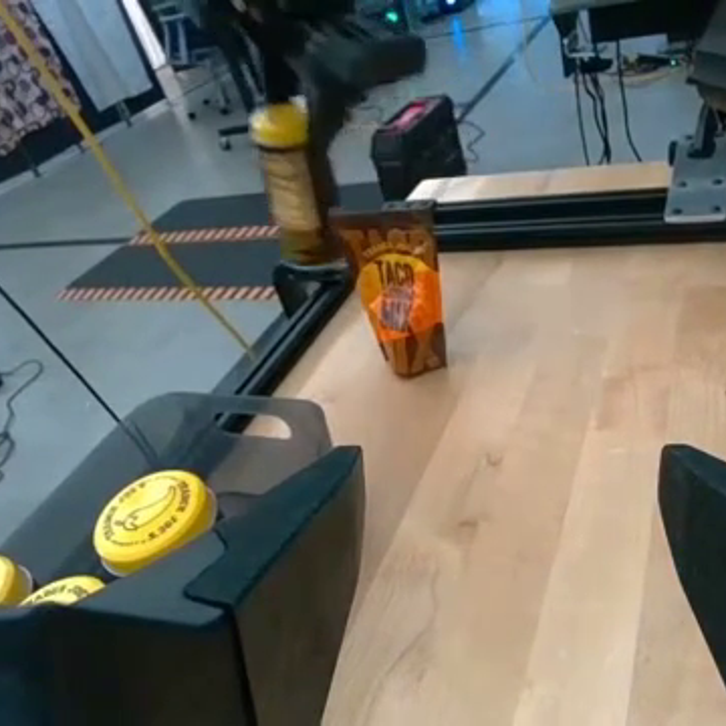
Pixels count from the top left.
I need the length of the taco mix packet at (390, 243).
close to 12 centimetres
